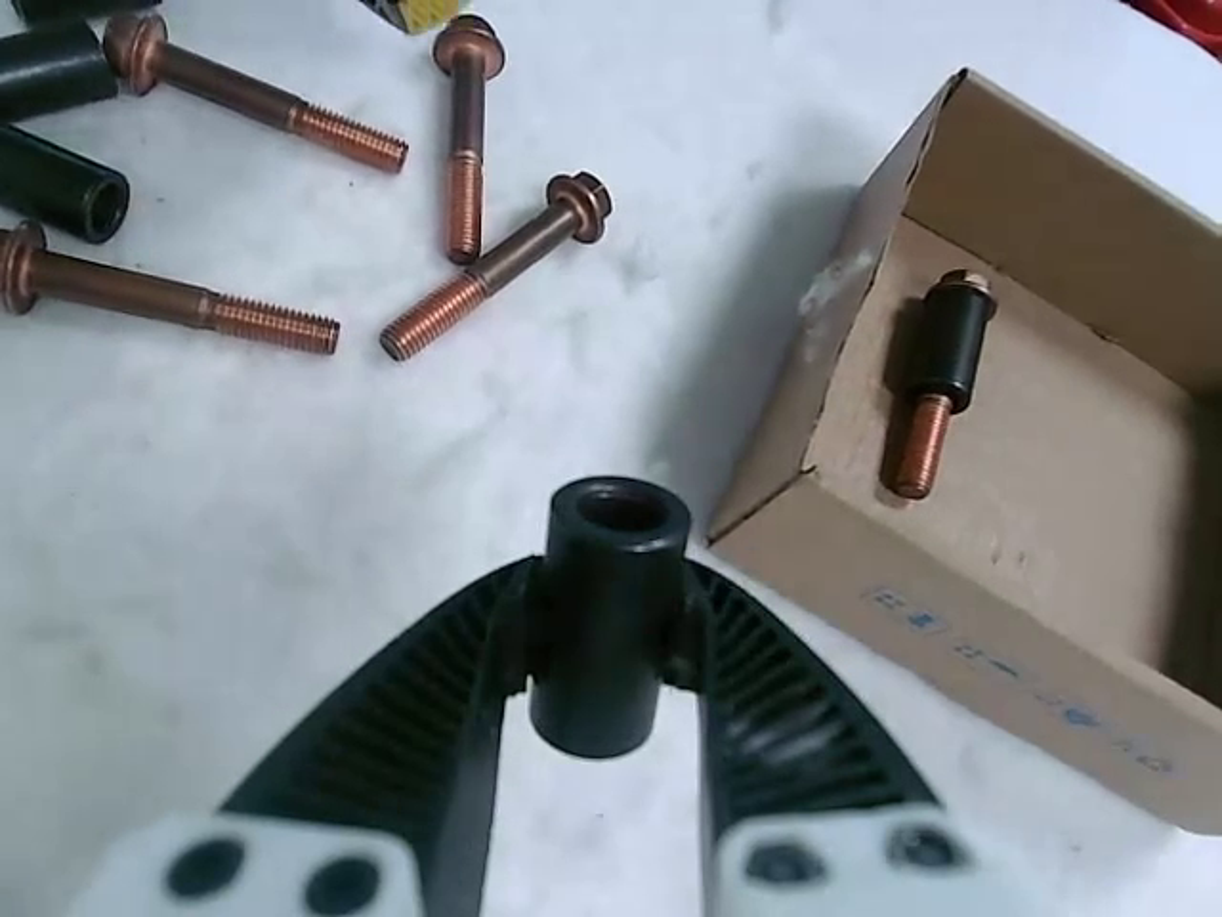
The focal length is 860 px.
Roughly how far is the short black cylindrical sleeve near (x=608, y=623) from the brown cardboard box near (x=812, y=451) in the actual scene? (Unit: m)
0.08 m
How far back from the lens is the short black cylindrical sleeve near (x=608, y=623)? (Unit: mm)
117 mm
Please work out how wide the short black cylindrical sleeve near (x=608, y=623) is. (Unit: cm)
2 cm
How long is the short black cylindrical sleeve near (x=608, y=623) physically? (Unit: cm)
4 cm
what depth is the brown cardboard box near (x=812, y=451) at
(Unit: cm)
18 cm
